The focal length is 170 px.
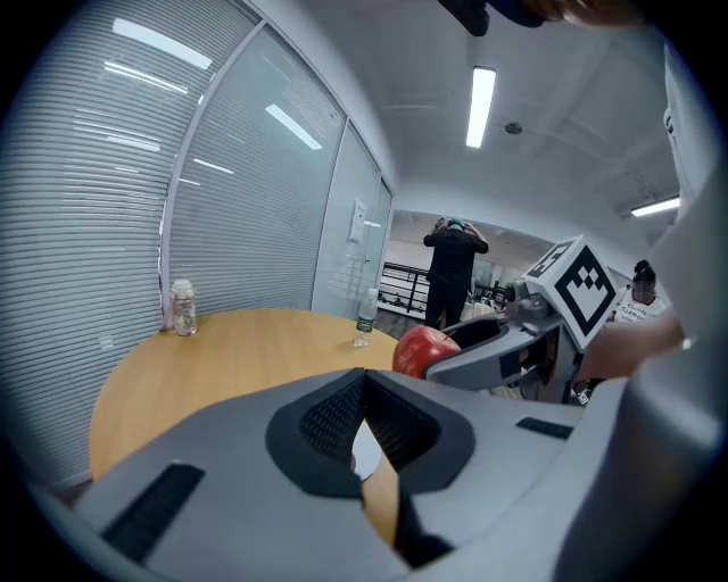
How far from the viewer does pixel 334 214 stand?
4.772 feet

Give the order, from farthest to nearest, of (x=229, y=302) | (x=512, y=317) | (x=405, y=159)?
(x=405, y=159) > (x=229, y=302) > (x=512, y=317)

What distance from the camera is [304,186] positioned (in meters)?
1.030

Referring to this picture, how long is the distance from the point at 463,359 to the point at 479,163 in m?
3.820

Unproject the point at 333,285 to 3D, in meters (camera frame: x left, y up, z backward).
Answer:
(0.324, 0.035, -1.753)

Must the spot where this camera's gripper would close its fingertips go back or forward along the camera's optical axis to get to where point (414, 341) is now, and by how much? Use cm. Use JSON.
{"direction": "forward", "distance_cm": 5.5}

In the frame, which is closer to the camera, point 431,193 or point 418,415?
point 418,415

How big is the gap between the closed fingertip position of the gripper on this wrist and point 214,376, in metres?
0.470

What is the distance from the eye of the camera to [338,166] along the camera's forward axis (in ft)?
4.210

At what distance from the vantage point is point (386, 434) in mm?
80

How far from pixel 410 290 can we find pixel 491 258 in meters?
2.074

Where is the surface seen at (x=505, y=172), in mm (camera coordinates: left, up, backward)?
(-2534, 2120, -2215)

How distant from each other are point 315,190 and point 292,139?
0.394 meters

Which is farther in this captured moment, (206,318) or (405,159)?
(405,159)

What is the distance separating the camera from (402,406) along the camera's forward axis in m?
0.072

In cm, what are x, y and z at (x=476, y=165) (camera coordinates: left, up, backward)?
(-201.4, 225.8, -239.4)

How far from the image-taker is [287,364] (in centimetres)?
45.2

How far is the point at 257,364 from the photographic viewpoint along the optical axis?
41.6 centimetres

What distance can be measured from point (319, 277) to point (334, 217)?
0.563 meters

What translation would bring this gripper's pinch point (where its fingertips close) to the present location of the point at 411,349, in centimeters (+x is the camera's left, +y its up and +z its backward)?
(-3.7, -0.6, -5.0)

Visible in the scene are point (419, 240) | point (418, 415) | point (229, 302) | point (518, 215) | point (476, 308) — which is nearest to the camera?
point (418, 415)

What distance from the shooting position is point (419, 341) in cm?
16.2

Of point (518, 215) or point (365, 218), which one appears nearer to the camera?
point (365, 218)

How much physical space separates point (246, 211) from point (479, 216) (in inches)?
131.24

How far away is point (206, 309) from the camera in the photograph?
64.2 centimetres

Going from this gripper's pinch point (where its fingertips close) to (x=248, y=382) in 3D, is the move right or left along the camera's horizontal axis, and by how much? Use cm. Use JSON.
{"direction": "left", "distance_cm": 29.5}

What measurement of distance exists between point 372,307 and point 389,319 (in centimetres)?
244.5
